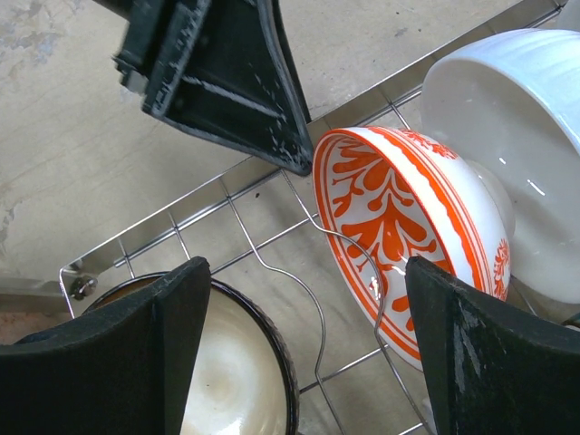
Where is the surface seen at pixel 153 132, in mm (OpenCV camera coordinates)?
(-111, -70, 331)

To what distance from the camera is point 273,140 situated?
0.198 m

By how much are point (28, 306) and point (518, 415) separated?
0.321m

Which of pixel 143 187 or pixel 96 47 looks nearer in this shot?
pixel 143 187

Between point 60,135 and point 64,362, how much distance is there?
0.347 metres

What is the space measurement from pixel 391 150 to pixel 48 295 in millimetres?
272

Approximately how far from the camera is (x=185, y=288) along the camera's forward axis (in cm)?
12.1

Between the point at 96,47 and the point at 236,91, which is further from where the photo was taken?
the point at 96,47

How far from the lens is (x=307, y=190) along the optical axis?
0.935ft

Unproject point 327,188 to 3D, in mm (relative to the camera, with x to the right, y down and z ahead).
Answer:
(21, -15, 212)

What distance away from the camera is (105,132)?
1.126 ft

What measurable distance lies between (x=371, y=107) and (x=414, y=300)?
0.189 metres

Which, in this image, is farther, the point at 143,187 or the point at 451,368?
the point at 143,187

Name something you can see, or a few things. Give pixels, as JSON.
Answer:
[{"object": "red-and-white bowl", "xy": [392, 217]}, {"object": "white ribbed bowl", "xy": [555, 153]}]

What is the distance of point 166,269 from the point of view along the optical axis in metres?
0.298

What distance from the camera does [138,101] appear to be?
34.3cm

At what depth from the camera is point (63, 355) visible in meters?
0.064

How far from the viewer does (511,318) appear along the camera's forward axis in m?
0.084
